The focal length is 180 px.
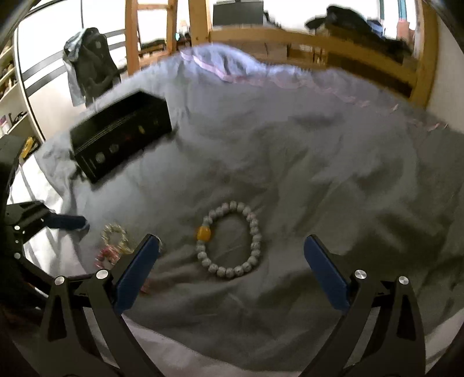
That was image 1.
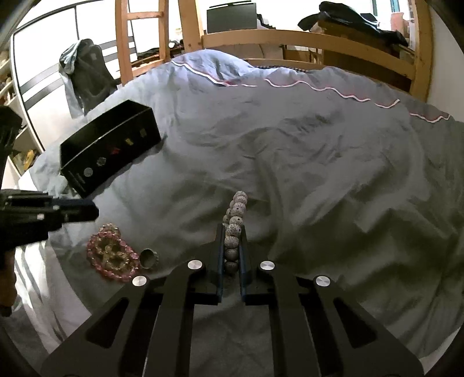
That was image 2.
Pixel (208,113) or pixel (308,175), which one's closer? pixel (308,175)
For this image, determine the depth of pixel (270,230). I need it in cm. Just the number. 14.6
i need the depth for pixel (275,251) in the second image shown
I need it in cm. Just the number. 13.5
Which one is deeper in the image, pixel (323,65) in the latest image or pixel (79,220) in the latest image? pixel (323,65) in the latest image
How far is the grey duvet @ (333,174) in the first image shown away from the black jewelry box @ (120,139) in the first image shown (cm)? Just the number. 29.5
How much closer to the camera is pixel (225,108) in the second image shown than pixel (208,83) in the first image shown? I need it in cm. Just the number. 9.5
